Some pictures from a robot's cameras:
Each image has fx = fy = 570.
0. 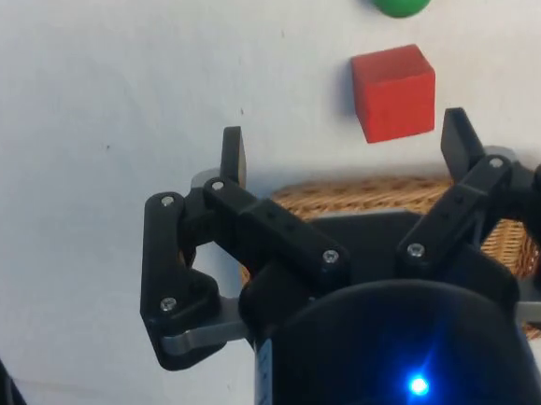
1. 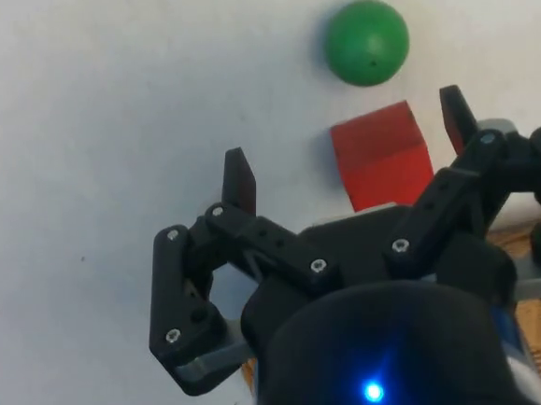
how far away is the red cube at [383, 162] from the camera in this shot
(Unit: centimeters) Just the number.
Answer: 31.5
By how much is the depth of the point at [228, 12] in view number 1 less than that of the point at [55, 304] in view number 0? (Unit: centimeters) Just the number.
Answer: 25.9
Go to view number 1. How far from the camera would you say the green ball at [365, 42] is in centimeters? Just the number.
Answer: 28.1
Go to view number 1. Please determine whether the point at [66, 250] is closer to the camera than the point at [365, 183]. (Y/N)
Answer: N.
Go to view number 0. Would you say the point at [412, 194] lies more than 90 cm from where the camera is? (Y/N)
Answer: N.
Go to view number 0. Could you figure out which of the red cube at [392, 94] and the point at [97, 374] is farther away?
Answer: point at [97, 374]
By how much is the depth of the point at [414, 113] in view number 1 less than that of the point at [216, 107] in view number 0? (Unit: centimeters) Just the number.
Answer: 9.5
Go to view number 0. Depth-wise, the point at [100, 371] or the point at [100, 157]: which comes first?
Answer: point at [100, 157]
